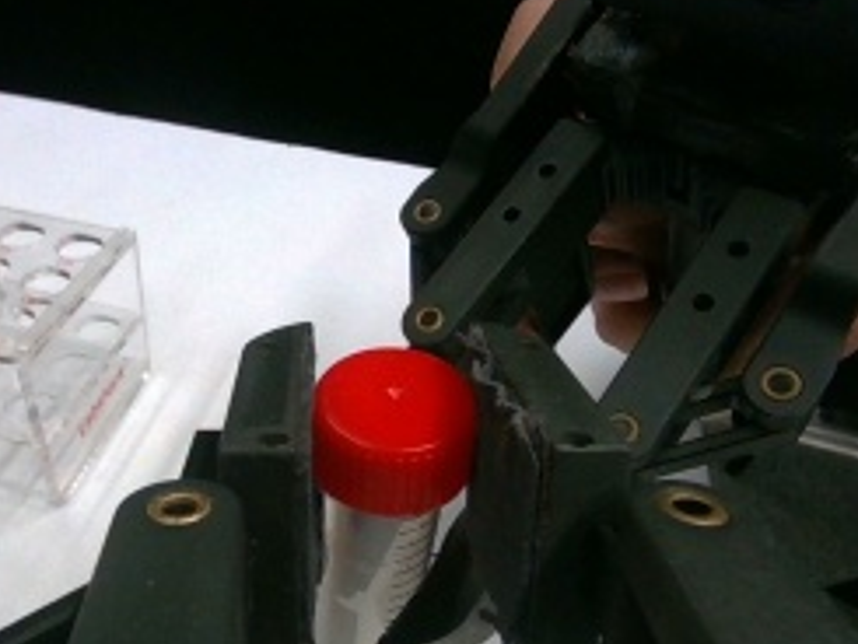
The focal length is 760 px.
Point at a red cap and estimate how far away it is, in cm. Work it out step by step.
Location: (393, 400)
Opposite edges: (393, 351), (393, 516)
Size in the image = 516 − 351 = 165 px
Actual size ≈ 2.3 cm
Distance from the camera = focal length × actual size ÷ size in the image = 760 × 2.3 ÷ 165 = 10.6 cm
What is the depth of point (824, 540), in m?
1.081
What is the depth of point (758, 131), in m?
0.120
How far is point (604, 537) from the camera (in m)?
0.074
